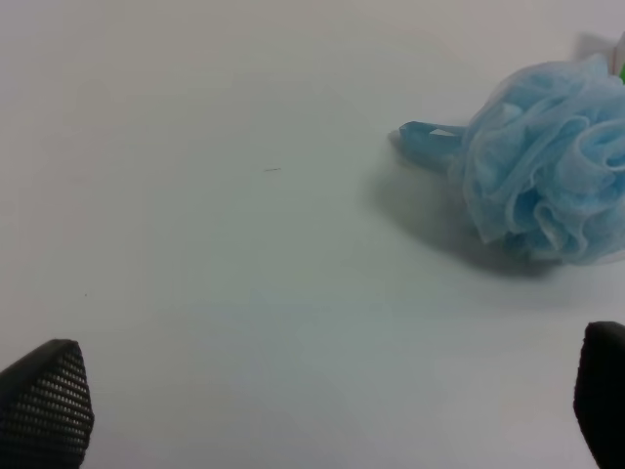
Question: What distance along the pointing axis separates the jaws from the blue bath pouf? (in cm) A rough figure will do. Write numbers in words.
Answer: twenty-three centimetres

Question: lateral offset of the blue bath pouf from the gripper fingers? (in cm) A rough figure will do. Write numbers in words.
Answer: thirteen centimetres to the right

